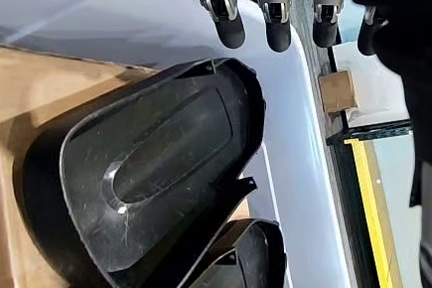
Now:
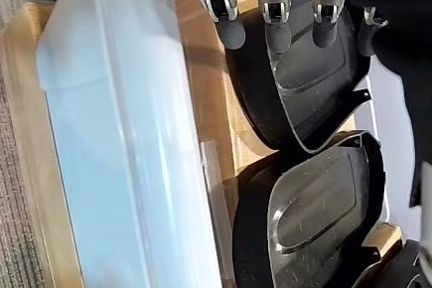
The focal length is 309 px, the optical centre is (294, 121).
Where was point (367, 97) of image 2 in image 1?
[254, 185]
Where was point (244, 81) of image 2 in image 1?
[36, 220]
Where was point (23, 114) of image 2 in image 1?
out of view
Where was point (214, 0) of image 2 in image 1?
on the gripper
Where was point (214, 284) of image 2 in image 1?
out of view
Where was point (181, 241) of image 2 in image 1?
out of view
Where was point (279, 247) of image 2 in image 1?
out of view
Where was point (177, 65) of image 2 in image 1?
out of view
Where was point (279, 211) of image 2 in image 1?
out of view
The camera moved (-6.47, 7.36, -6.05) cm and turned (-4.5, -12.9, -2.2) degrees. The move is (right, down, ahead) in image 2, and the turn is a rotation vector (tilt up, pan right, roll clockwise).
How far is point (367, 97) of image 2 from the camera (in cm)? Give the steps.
Same point in image 1: (254, 185)
Lens distortion: small
Corrected for the turn = (254, 185) rotated by (4.5, 12.9, 2.2) degrees = (322, 160)
Shift in y = 160 - 97 = 63 px
Pixels from centre = 160 - 121 = 39 px
Depth = (focal length × move down - pixels from centre × move ahead) / shift = (309 × 7.36 - 39 × (-6.05)) / 63 = (2274.24 - (-235.95)) / 63 = 2510.19 / 63 = 39.8 cm
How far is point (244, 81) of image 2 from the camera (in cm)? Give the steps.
Same point in image 1: (36, 220)
Lens distortion: small
Corrected for the turn = (36, 220) rotated by (4.5, 12.9, 2.2) degrees = (138, 175)
Shift in x = 138 - 244 = -106 px
Pixels from centre = 138 - 294 = -156 px
Depth = (focal length × move right - pixels from centre × move ahead) / shift = (309 × (-6.47) - (-156) × (-6.05)) / (-106) = (-1999.23 - 943.8) / (-106) = -2943.03 / (-106) = 27.8 cm
